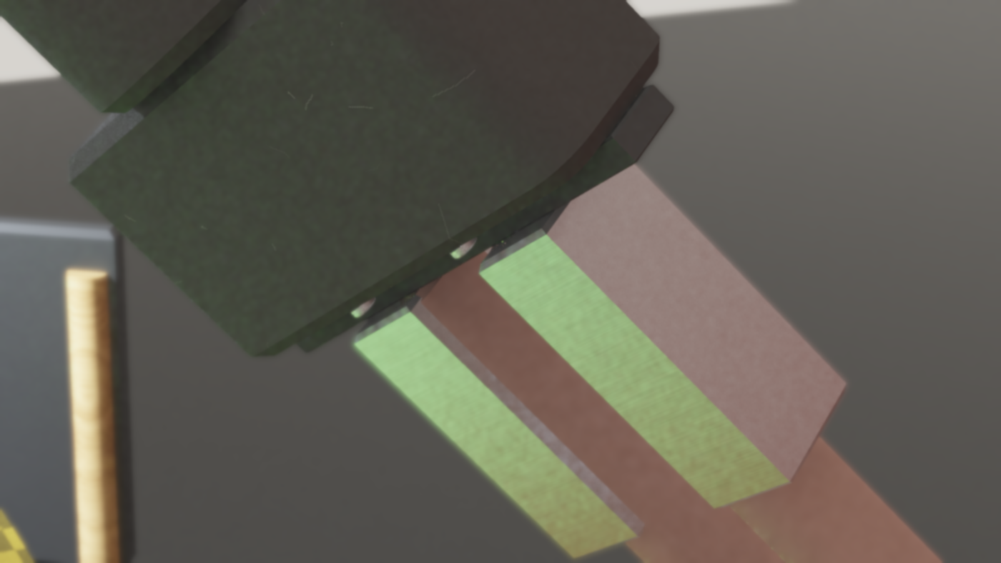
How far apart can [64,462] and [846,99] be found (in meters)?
3.605

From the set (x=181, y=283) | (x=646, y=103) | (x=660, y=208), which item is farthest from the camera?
(x=181, y=283)

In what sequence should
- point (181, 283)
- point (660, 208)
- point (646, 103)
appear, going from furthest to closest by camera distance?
point (181, 283), point (660, 208), point (646, 103)

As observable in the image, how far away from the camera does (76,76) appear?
0.371 m

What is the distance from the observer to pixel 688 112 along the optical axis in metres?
4.896

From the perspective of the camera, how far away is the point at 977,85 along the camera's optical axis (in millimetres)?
5154

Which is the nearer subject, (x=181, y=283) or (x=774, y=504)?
(x=774, y=504)

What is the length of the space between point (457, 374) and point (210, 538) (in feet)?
8.581

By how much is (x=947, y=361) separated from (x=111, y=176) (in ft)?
10.811

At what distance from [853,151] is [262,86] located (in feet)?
14.328

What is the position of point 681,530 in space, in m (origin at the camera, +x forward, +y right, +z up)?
(0.415, 0.033, -0.046)

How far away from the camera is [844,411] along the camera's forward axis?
3405 mm

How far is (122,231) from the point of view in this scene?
0.415 m

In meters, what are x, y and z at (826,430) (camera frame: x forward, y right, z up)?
(3.339, 0.483, -0.221)

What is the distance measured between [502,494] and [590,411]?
106.89 inches

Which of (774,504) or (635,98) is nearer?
(635,98)

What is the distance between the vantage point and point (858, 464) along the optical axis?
3.230 m

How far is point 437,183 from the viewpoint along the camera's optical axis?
358 mm

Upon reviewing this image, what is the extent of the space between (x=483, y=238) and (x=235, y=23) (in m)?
0.057

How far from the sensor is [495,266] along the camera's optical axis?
0.377 metres

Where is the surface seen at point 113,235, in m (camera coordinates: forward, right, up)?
(1.559, -0.267, 0.032)

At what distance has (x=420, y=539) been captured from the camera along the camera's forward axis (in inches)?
117.47
